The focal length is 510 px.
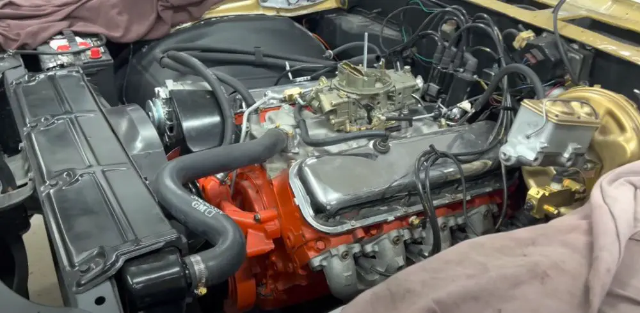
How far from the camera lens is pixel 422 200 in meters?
1.36

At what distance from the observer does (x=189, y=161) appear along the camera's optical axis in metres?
1.31

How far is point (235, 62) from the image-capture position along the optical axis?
2156mm

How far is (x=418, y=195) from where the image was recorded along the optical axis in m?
1.41

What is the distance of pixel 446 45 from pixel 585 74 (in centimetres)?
47

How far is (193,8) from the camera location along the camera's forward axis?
7.74 ft

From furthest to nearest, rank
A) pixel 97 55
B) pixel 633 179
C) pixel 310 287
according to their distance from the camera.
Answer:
pixel 97 55
pixel 310 287
pixel 633 179

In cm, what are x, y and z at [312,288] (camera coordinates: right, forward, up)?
(-2, 165, -43)

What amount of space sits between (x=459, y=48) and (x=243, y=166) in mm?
873

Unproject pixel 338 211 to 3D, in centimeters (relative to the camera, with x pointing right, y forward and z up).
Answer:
(5, 135, -15)

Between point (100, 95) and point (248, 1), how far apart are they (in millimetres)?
912

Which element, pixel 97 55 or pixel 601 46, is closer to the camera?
pixel 601 46

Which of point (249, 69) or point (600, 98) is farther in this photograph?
point (249, 69)

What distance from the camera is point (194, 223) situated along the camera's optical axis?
45.7 inches

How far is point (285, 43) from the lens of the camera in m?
2.36

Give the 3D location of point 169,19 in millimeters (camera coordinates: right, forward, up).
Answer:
(-678, 2305, 618)

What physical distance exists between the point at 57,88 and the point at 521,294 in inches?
58.8

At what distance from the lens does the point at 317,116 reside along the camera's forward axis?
1.62 meters

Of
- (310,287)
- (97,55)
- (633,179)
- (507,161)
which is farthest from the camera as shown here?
(97,55)

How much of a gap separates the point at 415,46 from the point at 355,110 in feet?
2.07

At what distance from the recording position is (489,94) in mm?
1570

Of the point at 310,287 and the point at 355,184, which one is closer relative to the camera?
the point at 355,184

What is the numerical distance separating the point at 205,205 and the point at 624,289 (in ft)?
2.84
